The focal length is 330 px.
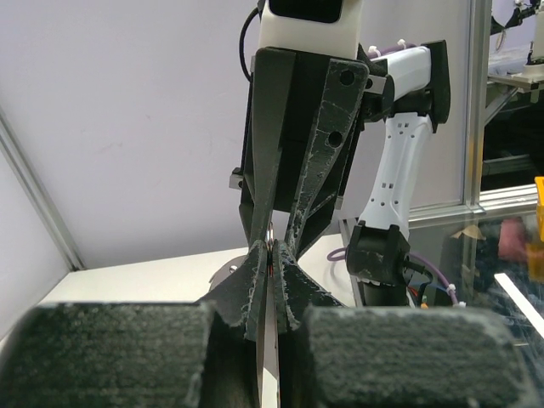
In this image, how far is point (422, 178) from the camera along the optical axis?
29.50 inches

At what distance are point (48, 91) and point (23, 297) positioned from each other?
466 millimetres

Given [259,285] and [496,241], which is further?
[496,241]

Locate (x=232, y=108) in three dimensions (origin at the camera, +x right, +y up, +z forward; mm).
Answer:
(-83, 206, 693)

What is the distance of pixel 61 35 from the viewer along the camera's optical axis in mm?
651

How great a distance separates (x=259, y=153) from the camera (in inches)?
7.07

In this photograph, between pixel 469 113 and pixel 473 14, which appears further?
pixel 469 113

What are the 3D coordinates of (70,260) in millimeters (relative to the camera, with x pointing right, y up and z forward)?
(-552, -145, 900)

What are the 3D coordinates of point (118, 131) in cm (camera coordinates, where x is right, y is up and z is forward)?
(-34.2, 16.9, 73.6)

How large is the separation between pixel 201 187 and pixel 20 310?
491mm

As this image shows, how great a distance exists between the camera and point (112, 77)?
0.68 metres

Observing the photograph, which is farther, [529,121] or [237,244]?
[529,121]

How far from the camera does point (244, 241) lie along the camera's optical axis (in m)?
0.84

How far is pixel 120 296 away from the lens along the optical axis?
71.3 cm

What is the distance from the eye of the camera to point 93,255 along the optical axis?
907 millimetres

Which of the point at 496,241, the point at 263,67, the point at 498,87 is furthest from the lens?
the point at 498,87

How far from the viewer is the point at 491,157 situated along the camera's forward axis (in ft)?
6.78

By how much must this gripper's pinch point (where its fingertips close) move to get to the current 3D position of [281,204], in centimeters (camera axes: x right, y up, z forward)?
(0.5, 2.0, 4.9)

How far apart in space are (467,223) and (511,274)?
0.18 meters

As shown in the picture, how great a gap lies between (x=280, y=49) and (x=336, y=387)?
0.18m

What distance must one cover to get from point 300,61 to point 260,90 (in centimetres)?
2.7

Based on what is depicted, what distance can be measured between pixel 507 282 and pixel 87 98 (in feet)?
2.88

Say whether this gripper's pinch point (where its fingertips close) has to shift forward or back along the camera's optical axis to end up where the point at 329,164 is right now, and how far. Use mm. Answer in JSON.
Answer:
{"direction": "forward", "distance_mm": 30}

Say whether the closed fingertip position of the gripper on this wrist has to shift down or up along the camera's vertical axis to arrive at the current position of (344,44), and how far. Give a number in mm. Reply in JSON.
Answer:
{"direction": "up", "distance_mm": 106}

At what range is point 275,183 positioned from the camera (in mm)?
181

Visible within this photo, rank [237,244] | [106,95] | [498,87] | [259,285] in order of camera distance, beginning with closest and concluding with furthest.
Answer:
[259,285] → [106,95] → [237,244] → [498,87]

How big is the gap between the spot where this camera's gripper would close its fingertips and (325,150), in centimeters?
6.4
